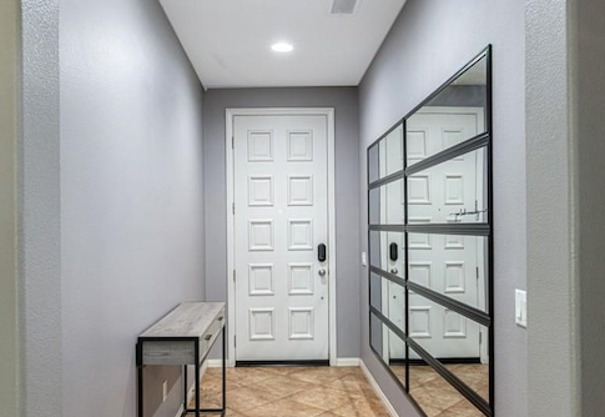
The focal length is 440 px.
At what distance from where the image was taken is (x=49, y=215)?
3.59ft

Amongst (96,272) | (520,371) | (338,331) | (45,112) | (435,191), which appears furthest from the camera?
(338,331)

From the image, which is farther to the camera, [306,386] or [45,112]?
[306,386]

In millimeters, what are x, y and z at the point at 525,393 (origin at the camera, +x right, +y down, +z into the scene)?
(692, 574, 1317)

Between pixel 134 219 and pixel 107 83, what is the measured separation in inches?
25.1

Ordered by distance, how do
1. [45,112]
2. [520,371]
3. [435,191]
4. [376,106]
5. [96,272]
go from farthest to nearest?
[376,106], [435,191], [96,272], [520,371], [45,112]

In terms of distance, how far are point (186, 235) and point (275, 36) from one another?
1.59 metres

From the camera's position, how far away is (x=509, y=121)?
1448mm

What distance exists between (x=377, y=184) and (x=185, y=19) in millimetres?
1727

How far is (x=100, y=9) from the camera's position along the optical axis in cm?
181

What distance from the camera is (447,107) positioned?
195 cm

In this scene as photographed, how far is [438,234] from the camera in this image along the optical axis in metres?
2.04

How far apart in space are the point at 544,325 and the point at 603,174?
1.17 ft

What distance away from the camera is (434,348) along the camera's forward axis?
2.04 m

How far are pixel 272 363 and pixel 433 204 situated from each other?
110 inches

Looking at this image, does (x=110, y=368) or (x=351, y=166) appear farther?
(x=351, y=166)

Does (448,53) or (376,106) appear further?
(376,106)

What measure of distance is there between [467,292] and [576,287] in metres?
0.87

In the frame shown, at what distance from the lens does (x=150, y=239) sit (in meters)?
2.45

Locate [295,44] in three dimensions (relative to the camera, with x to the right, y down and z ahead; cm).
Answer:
(-5, -119, 329)

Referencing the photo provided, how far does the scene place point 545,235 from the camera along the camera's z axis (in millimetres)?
990

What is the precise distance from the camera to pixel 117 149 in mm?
1971

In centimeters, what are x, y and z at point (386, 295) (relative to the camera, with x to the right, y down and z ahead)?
(59, 62, 309)
